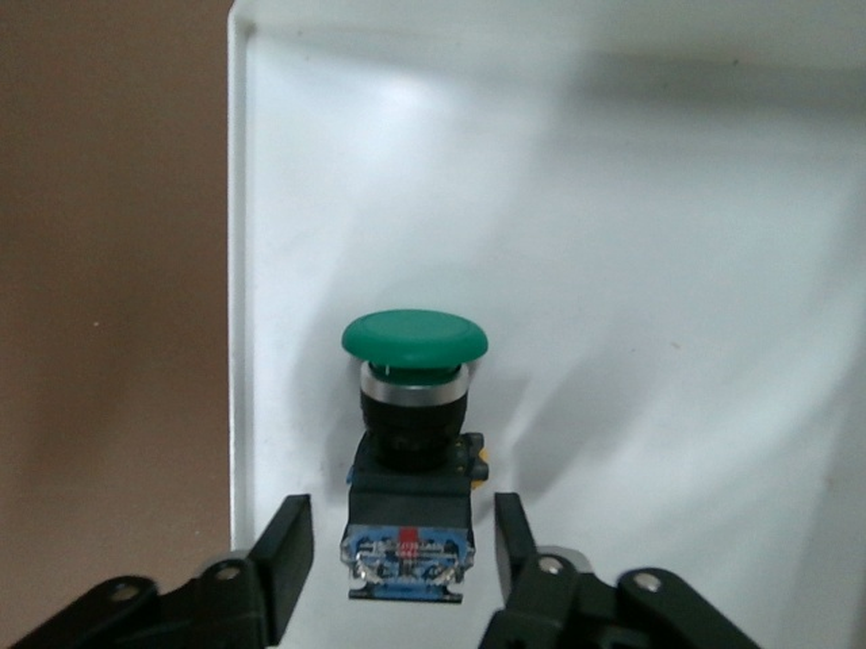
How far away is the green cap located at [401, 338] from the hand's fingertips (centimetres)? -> Approx. 5.8 cm
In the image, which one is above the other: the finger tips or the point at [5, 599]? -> The finger tips
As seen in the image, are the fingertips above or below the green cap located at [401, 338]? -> Below
